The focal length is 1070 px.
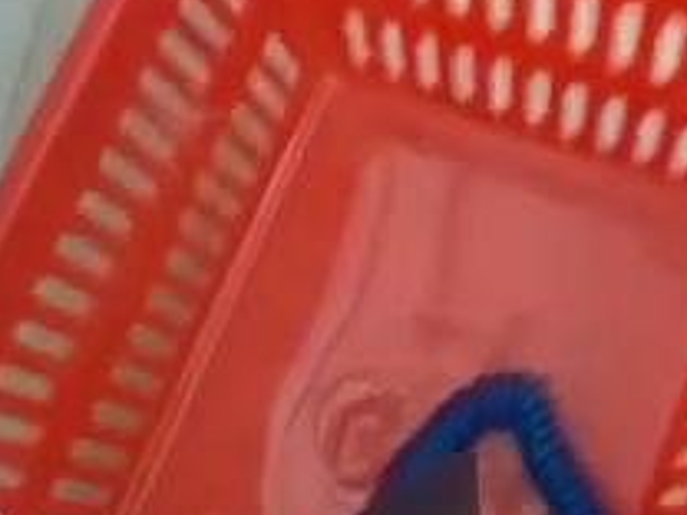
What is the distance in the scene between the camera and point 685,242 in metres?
0.19

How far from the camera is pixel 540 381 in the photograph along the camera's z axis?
188 millimetres

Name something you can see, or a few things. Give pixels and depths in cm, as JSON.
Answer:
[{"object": "red perforated plastic basket", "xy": [180, 341], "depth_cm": 20.0}]

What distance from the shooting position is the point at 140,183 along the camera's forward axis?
0.585 feet

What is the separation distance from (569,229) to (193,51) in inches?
2.86

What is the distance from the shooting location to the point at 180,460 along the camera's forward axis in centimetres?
19.8

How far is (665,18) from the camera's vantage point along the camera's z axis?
0.517 feet

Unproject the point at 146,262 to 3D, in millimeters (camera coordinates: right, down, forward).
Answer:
(-31, 1, 185)

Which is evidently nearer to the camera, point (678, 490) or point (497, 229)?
point (678, 490)

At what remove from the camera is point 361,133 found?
0.21m

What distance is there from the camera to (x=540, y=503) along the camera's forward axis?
0.591 feet

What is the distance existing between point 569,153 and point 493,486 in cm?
6.4

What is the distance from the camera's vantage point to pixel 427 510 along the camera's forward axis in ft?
0.29

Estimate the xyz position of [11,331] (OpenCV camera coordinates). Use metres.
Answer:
(-0.046, 0.011, 0.162)

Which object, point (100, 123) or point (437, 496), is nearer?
point (437, 496)

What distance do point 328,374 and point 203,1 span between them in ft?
0.22
